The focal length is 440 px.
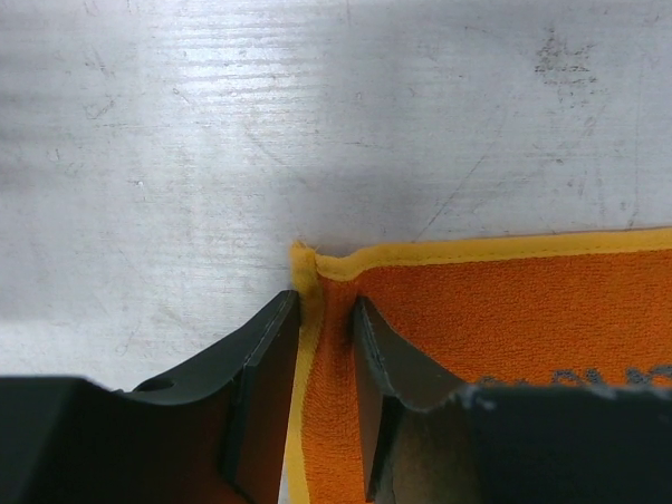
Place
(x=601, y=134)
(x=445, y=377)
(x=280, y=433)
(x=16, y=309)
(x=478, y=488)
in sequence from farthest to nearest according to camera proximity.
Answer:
(x=16, y=309)
(x=601, y=134)
(x=280, y=433)
(x=445, y=377)
(x=478, y=488)

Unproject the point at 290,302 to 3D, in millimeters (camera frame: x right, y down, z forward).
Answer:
(-14, 15, 133)

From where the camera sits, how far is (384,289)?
0.144 metres

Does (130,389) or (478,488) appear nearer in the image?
(478,488)

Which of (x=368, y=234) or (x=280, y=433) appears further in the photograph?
(x=368, y=234)

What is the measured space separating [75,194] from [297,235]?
73 millimetres

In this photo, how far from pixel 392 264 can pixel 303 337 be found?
39mm

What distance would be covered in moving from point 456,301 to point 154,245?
102 mm

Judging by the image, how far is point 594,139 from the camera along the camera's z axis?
13.0 cm

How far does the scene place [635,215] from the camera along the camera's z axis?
0.138 metres

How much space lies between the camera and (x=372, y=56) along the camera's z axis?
0.124 meters

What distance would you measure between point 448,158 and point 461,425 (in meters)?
0.112

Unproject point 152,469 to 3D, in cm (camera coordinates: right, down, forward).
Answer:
(-1.9, 2.3, 4.5)

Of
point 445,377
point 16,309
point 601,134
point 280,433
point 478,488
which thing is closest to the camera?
point 478,488

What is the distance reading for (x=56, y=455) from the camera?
0.101ft

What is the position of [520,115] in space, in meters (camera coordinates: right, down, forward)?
(0.054, -0.040, 0.128)

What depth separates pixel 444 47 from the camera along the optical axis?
123 millimetres

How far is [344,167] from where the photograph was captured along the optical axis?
0.445ft

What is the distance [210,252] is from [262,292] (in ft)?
0.073

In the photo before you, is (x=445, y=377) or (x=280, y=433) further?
(x=280, y=433)

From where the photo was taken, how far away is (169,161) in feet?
0.449

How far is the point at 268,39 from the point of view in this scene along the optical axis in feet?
0.406

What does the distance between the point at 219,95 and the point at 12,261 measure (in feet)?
0.310
